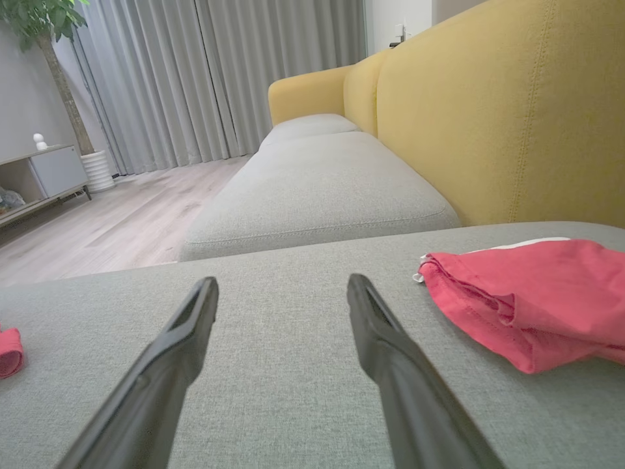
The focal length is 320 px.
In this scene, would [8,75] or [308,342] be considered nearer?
[308,342]

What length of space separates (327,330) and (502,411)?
0.406ft

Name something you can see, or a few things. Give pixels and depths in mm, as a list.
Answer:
- potted tree (37, 26): 2519 mm

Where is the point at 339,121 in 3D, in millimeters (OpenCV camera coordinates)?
(157, -679, 2027)

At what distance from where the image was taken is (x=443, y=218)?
60.2 cm

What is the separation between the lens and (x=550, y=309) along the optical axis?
19.8 centimetres

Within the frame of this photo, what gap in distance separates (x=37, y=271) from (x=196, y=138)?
2.49m

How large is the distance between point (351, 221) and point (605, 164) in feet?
1.25

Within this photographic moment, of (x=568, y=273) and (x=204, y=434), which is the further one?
(x=568, y=273)

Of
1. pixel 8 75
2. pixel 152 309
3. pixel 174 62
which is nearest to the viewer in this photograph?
pixel 152 309

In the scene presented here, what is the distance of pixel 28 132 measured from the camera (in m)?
2.51

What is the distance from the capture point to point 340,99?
102.69 inches

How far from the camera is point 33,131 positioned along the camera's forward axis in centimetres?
255.4

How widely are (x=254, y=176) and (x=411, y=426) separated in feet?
2.88

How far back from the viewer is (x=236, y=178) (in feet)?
3.18

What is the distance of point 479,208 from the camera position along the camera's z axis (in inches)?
24.79

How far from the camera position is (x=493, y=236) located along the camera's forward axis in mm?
409

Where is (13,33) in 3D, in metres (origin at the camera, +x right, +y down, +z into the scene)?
(-2.494, -1.705, 2.469)
